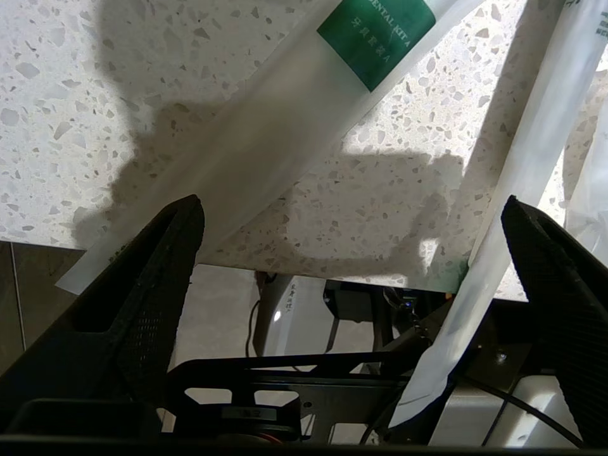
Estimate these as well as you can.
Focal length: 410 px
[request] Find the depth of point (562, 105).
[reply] around 0.131 m
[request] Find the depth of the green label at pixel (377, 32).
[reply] around 0.121 m
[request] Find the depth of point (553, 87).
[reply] around 0.130 m
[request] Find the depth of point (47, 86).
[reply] around 0.136 m
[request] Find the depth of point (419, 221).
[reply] around 0.169 m
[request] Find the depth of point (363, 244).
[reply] around 0.172 m
